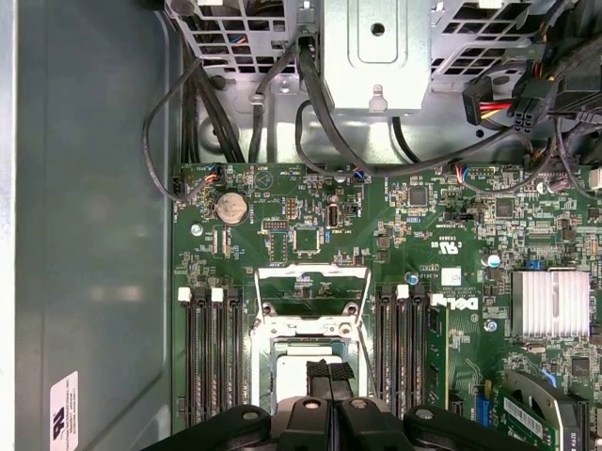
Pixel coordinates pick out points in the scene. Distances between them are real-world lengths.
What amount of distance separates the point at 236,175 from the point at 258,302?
3.31 inches

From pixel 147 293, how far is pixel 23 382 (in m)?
0.097

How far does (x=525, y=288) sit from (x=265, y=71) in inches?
8.76

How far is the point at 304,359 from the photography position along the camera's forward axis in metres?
0.230

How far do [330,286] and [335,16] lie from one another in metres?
0.155

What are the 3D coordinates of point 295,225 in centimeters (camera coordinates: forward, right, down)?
(24.7, -0.4, -0.4)

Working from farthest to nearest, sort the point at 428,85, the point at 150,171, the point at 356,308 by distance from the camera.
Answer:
the point at 356,308 → the point at 150,171 → the point at 428,85

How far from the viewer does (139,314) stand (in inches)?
7.96

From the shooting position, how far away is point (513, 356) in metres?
0.246

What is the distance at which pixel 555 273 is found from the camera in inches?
9.38

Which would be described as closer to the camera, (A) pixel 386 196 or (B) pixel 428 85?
(B) pixel 428 85

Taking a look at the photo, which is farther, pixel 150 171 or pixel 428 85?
pixel 150 171

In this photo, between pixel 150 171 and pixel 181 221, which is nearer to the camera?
pixel 150 171

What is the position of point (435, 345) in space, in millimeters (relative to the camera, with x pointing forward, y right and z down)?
(228, 82, 71)

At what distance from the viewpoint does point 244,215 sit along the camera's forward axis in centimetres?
24.1

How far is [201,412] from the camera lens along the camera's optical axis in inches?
9.48

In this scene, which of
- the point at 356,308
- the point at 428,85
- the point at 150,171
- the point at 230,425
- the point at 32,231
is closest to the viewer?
the point at 230,425

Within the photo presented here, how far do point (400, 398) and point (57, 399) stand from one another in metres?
0.196

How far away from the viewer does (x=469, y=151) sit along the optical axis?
0.234 m

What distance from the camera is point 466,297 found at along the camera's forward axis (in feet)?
0.810

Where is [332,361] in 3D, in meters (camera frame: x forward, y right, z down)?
(0.235, 0.020, 0.083)

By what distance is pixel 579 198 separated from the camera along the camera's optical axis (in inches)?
9.75

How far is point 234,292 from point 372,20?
0.167 m
